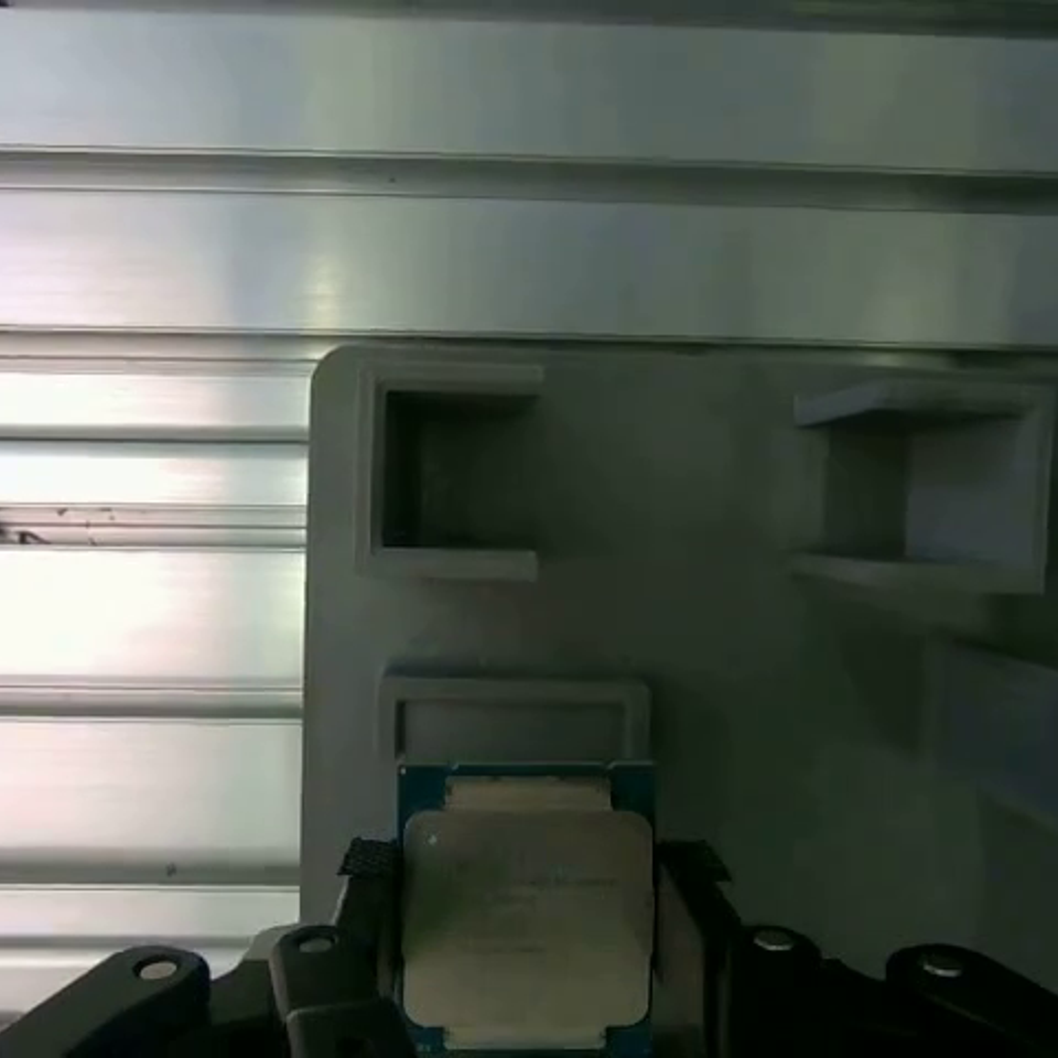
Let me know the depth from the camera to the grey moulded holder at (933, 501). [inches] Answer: 7.3 inches
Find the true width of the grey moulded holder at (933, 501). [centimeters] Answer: 4.6 centimeters
